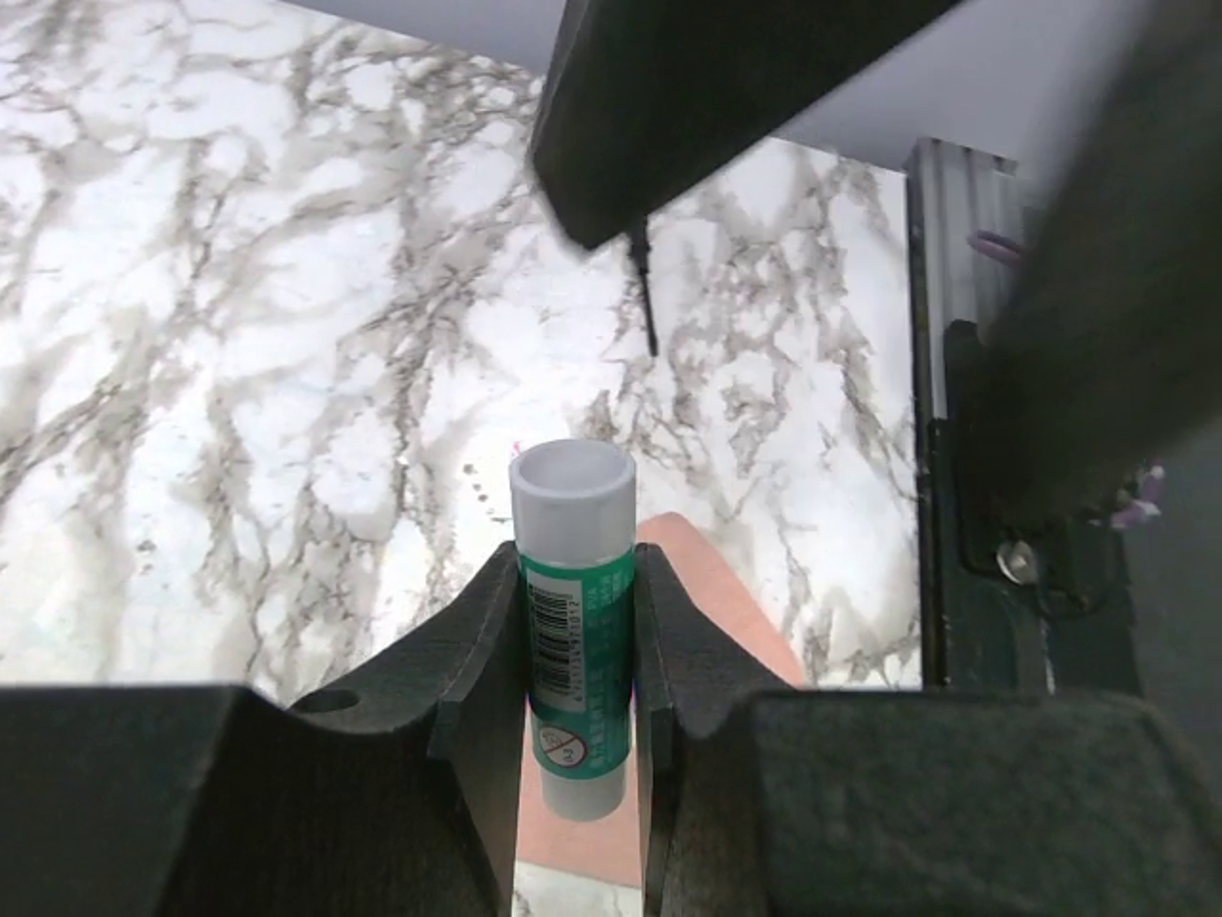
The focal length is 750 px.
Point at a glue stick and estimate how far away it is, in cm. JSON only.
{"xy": [569, 486], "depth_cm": 11.1}
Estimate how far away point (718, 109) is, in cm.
8.5
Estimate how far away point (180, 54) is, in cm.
54.7
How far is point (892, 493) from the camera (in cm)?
47.4
